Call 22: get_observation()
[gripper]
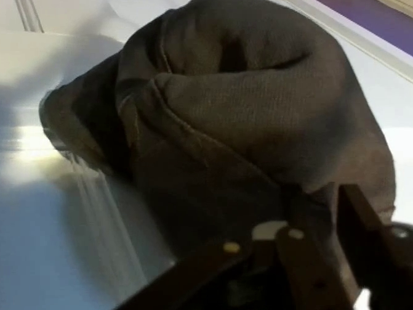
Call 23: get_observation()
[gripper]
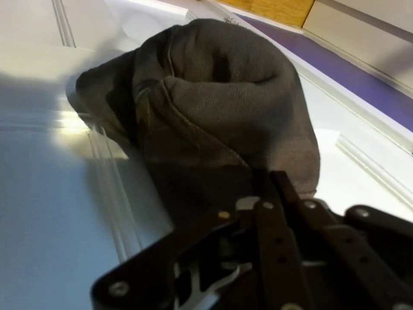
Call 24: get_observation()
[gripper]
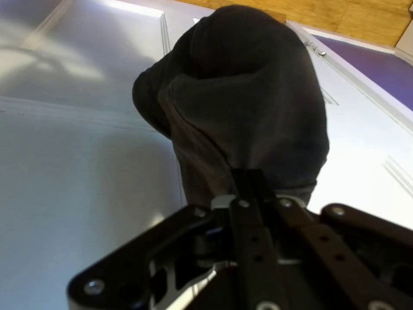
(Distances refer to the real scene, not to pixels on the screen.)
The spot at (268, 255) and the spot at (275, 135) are 94 mm apart.
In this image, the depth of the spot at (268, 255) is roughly 91 mm.
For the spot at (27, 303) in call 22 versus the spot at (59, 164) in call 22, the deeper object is the spot at (59, 164) in call 22.
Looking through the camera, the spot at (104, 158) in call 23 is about 286 mm away.
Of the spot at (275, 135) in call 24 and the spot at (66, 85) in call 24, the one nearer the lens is the spot at (275, 135) in call 24.
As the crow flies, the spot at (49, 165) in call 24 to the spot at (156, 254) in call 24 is 310 mm.
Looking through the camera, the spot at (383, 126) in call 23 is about 549 mm away.
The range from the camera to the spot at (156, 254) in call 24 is 97 mm.
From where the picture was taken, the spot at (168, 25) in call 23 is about 777 mm away.
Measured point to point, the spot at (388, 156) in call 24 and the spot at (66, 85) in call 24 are 549 mm apart.
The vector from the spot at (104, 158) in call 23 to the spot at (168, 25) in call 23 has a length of 586 mm.
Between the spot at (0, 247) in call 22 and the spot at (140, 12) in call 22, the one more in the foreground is the spot at (0, 247) in call 22.
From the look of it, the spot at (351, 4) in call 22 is 1108 mm from the camera.
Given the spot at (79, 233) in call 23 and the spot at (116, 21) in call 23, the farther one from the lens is the spot at (116, 21) in call 23.
